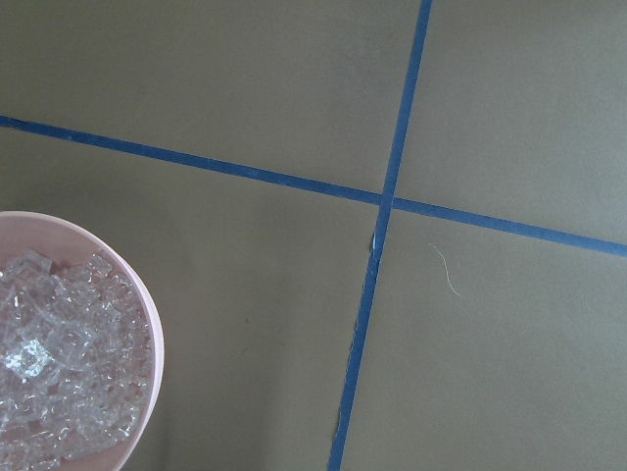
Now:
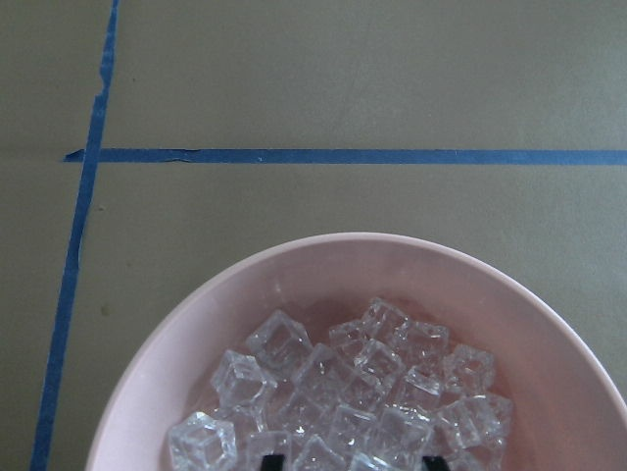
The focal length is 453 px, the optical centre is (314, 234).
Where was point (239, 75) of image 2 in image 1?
[67, 69]
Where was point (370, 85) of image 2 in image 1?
[161, 97]
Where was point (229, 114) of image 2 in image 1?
[53, 99]
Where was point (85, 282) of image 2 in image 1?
out of view
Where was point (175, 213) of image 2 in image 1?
out of view
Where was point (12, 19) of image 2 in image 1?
out of view
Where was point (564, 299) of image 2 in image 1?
[247, 280]
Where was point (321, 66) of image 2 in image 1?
[129, 74]
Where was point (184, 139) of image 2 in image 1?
[17, 112]
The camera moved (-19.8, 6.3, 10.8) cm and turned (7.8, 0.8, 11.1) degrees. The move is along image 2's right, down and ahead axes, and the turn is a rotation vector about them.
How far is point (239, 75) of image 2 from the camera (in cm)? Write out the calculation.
Match in image 1: (67, 69)
Lens distortion: small
Corrected for the turn = (67, 69) rotated by (-7.8, -0.8, -11.1) degrees = (46, 184)
Parallax in x = 46 - 239 = -193 px
Pixels from centre = 46 - 314 = -268 px
Depth = (focal length * move right - pixels from centre * move ahead) / parallax = (453 * (-19.8) - (-268) * 10.8) / (-193) = (-8969.4 - (-2894.4)) / (-193) = -6075 / (-193) = 31.5 cm
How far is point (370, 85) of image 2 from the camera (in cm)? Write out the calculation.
Match in image 1: (161, 97)
Lens distortion: small
Corrected for the turn = (161, 97) rotated by (-7.8, -0.8, -11.1) degrees = (141, 193)
Parallax in x = 141 - 370 = -229 px
Pixels from centre = 141 - 314 = -173 px
Depth = (focal length * move right - pixels from centre * move ahead) / parallax = (453 * (-19.8) - (-173) * 10.8) / (-229) = (-8969.4 - (-1868.4)) / (-229) = -7101 / (-229) = 31.0 cm
